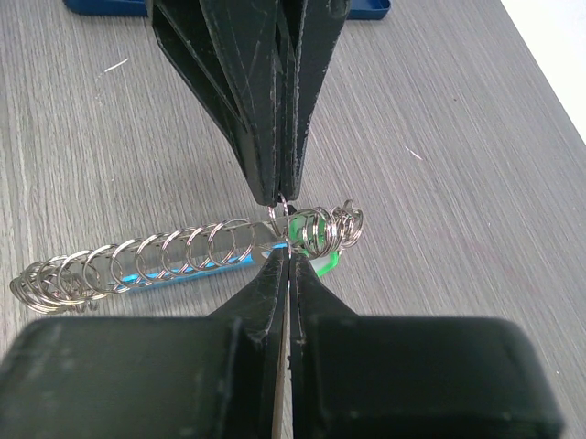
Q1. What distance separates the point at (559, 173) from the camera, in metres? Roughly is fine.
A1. 0.46 m.

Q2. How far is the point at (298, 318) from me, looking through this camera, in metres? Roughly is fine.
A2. 0.08 m.

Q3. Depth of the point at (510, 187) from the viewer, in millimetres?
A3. 412 mm.

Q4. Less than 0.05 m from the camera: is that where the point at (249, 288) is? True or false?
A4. False.

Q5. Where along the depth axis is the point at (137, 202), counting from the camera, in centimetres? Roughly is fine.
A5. 26 cm.

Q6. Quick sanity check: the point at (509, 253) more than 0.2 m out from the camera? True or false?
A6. True.

